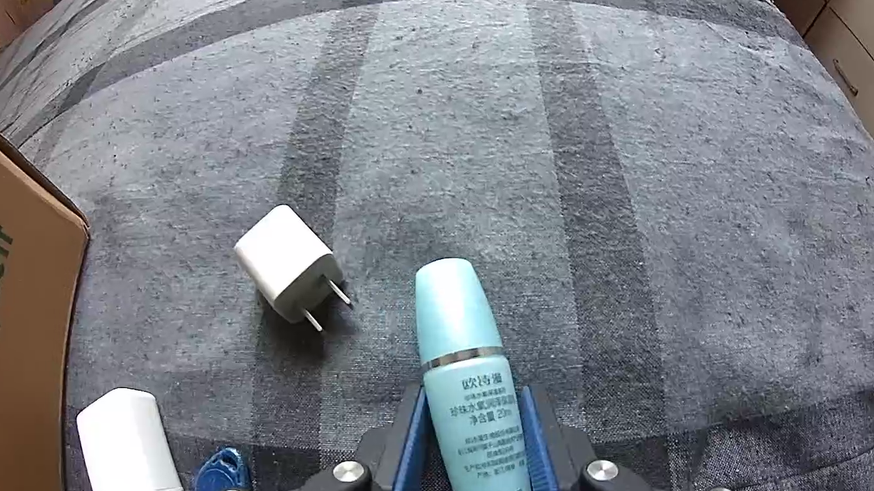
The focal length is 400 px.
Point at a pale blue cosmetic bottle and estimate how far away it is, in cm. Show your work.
Position in the image: (470, 391)
Edge pixels: (429, 411), (514, 393)
Apparent span = sqrt((514 - 429)**2 + (411 - 393)**2) = 87 px
True span ~ 2.5 cm
Distance = focal length * true span / apparent span = 400 * 2.5 / 87 = 11.5 cm
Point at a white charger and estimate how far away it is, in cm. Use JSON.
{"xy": [285, 258], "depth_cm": 12.0}
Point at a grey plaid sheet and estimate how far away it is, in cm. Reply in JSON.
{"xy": [502, 61], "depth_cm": 17.4}
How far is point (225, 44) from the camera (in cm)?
19.2
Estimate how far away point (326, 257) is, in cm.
12.4
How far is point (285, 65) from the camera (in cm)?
17.9
